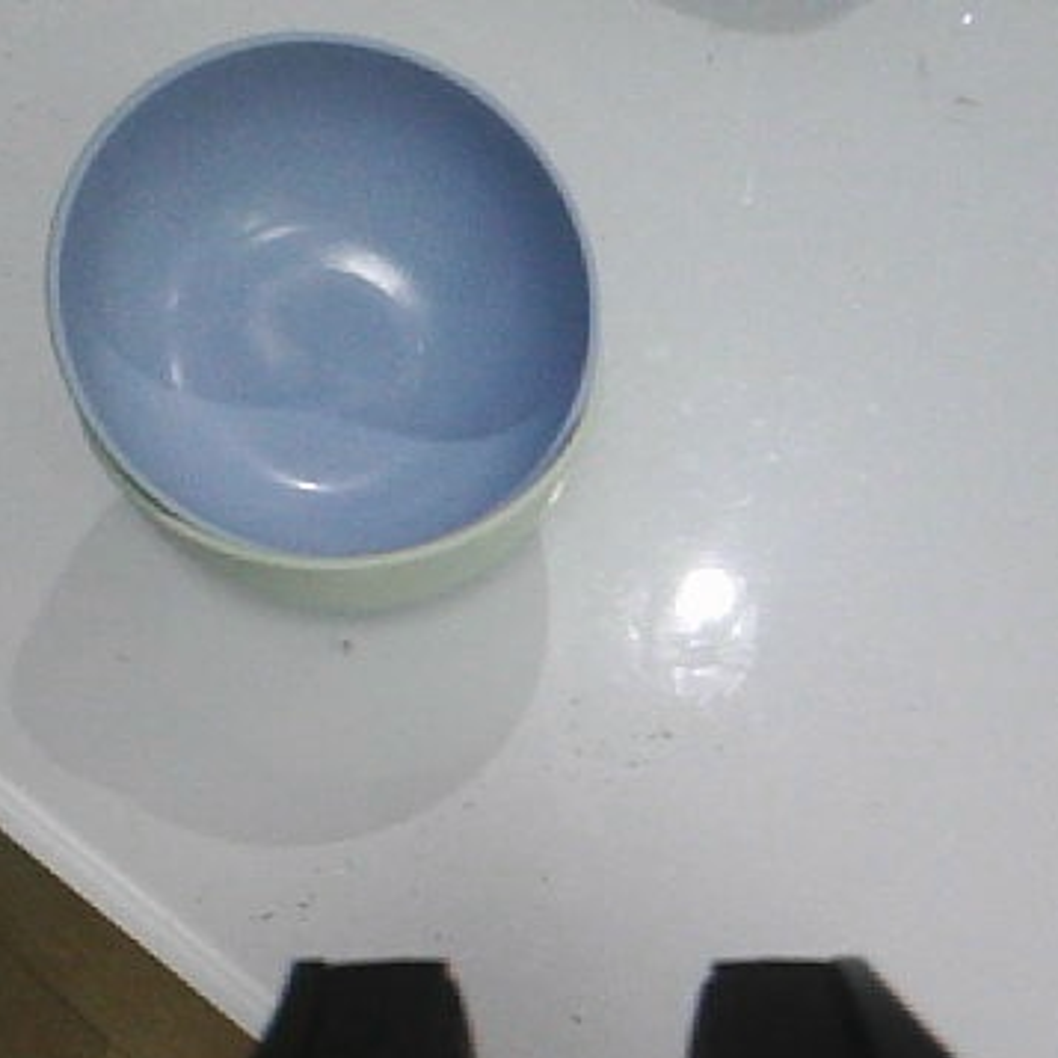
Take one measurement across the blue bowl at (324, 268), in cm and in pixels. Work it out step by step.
True size ≈ 13.2 cm
Edges: (51, 317), (591, 317)
Size in the image = 591 - 51 = 540 px
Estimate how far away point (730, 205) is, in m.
0.49
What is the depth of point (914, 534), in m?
0.43
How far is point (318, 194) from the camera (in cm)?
40.3
